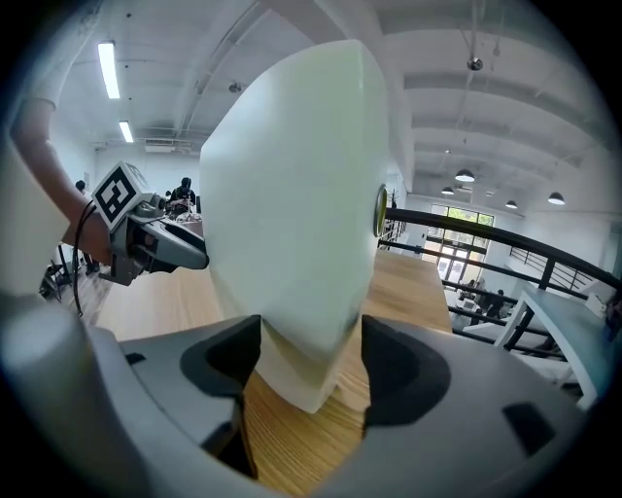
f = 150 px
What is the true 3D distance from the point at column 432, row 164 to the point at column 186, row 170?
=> Straight line: 922 cm.
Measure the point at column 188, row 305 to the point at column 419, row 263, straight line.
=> 96 cm or so.
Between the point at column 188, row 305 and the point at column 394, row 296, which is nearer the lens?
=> The point at column 188, row 305 is closer.
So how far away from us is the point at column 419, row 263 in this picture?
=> Maybe 68 cm.
